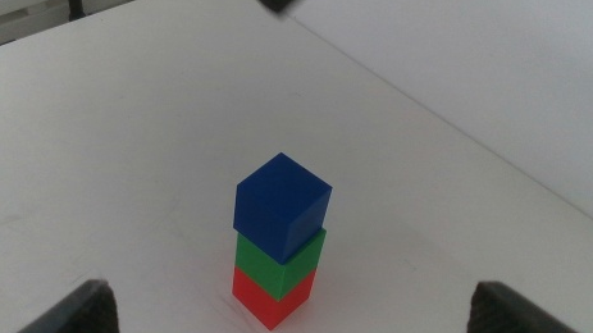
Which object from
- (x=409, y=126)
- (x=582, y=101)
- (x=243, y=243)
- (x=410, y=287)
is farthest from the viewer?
(x=409, y=126)

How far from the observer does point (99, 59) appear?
2.349ft

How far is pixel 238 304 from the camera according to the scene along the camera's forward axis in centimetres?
51.3

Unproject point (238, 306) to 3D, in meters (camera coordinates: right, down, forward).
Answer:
(-0.051, 0.124, 0.511)

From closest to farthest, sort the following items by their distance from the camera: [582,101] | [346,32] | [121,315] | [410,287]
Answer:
[121,315]
[410,287]
[582,101]
[346,32]

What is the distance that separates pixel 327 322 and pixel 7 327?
0.270 m

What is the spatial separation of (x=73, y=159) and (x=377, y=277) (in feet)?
1.095

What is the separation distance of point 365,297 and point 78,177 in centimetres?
31.1

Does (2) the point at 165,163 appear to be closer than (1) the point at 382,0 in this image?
Yes

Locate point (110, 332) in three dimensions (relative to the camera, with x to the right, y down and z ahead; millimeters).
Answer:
(-35, 32, 109)

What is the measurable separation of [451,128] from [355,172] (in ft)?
0.484

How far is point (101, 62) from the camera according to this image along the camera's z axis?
71.3 cm

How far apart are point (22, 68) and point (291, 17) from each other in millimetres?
368

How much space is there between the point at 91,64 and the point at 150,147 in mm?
164

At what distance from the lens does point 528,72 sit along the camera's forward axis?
0.612 m

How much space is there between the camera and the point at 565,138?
0.615m

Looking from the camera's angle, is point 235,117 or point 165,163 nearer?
point 165,163

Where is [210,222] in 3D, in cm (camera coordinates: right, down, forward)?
(-8.5, 5.5, 56.9)

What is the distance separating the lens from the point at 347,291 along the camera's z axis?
0.537m

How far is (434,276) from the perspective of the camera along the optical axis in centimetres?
56.1

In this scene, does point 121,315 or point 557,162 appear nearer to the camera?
point 121,315

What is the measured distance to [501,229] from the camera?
1.999ft

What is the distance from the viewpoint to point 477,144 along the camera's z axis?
2.274ft
